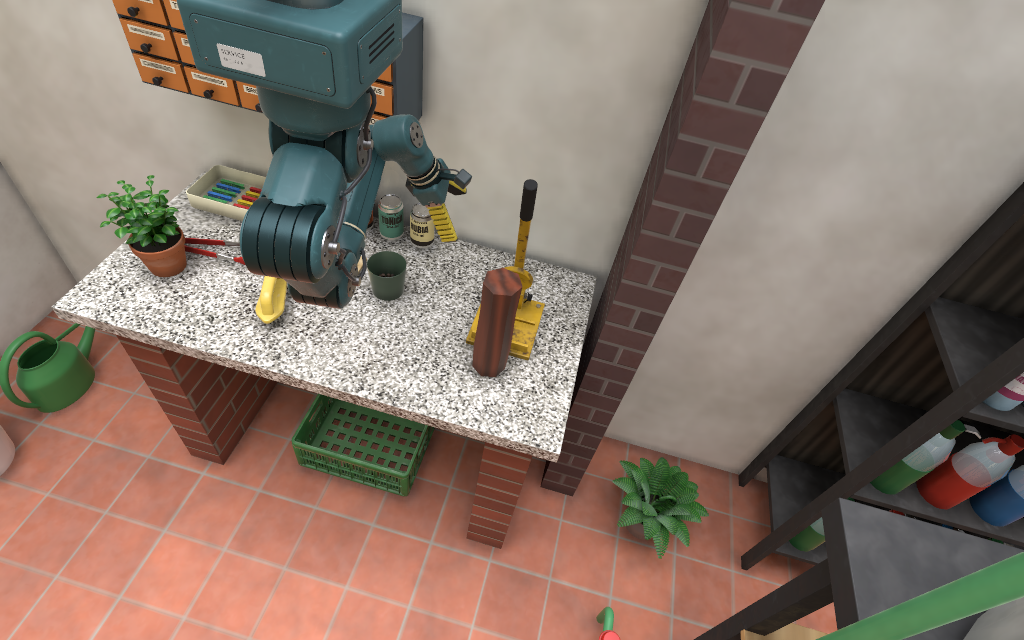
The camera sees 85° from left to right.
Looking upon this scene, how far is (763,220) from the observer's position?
1.35 meters

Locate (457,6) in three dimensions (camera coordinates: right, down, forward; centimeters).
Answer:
(-11.3, -65.1, 116.4)

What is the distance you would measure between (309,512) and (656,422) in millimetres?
1231

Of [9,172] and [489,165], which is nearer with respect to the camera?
[489,165]

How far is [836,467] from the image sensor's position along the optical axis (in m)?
1.96

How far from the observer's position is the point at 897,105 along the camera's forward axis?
109.8cm

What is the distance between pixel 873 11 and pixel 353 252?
1.00m

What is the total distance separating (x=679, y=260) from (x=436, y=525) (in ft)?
4.04

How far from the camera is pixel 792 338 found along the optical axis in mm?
1591

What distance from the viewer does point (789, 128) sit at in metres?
1.18

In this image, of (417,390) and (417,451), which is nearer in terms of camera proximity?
(417,390)

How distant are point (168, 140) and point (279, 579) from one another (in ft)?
4.39

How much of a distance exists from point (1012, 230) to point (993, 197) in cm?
10.3

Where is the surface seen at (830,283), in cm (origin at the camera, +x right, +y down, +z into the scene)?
(81.2, -9.3, 142.9)

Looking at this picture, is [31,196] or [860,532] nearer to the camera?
[860,532]

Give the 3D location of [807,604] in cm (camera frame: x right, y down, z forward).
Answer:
(48.9, 47.1, 92.7)

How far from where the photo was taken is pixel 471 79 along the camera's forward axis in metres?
1.27

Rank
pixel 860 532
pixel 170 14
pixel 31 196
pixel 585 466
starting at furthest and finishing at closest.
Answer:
pixel 31 196
pixel 585 466
pixel 170 14
pixel 860 532

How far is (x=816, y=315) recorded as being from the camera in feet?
4.96

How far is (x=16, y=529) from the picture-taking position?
1691 mm

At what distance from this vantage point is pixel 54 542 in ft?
5.52

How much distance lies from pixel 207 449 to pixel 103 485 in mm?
341

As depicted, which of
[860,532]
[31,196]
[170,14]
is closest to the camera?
[860,532]
